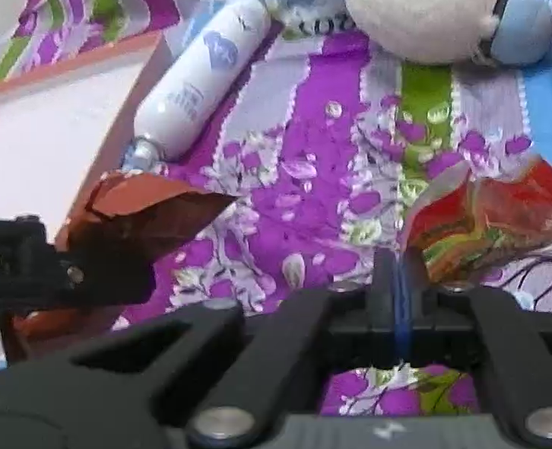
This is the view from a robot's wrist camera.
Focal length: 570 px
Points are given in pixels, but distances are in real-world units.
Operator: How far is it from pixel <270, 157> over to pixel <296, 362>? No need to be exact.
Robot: Roughly 38 centimeters.
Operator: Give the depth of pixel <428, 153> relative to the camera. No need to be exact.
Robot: Roughly 37 centimeters.
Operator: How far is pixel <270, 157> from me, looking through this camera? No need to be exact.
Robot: Roughly 45 centimeters.
